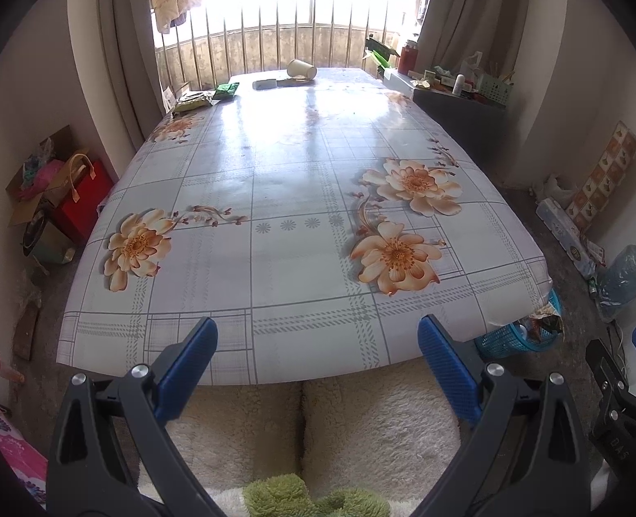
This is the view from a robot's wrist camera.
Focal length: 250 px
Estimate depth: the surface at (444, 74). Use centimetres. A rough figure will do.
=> The camera is 83 centimetres from the surface at (444, 74).
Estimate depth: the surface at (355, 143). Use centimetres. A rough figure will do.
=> Estimated at 35 centimetres.
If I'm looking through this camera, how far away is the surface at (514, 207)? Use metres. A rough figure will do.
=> Estimated at 1.00 metres.
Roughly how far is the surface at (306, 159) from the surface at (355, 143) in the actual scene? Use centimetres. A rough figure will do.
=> approx 9 centimetres
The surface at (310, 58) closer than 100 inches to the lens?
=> yes
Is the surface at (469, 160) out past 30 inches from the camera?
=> no
